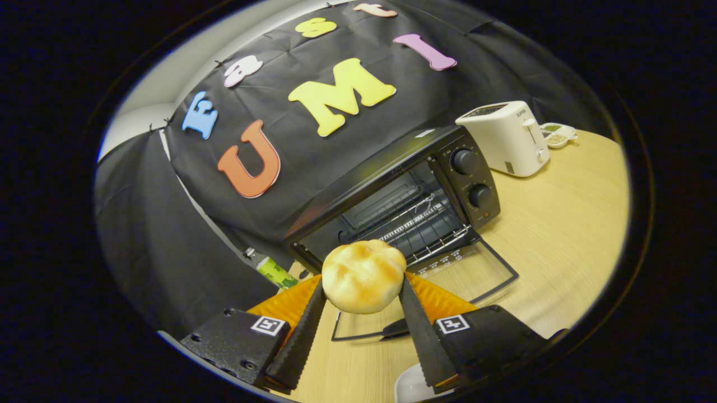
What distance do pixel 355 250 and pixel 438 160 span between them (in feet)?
0.550

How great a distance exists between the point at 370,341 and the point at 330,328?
0.101 metres

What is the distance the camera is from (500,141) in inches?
10.06

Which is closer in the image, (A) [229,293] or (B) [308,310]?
(B) [308,310]

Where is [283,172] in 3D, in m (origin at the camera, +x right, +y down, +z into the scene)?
(-0.300, -0.157, 0.638)

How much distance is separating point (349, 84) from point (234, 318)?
778 mm

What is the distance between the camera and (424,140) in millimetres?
228

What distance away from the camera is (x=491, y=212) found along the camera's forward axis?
0.802 feet

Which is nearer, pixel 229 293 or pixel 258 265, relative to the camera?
pixel 258 265

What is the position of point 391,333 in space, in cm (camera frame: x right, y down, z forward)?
(3.7, 18.7, 18.5)

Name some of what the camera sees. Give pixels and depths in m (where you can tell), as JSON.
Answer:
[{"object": "black toaster oven", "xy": [400, 184], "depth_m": 0.450}, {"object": "green-labelled bottle", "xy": [271, 268], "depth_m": 0.451}, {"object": "white pop-up toaster", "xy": [507, 136], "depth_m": 0.230}, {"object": "wire rack", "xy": [418, 224]}]

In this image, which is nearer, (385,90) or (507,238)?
(507,238)

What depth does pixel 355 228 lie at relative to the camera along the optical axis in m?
0.468

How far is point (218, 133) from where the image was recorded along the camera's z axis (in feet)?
2.023

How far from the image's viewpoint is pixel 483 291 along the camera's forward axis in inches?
7.05

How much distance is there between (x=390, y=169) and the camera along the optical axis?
221 mm

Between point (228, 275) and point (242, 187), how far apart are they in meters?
0.459

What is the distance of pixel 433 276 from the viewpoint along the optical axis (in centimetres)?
26.1
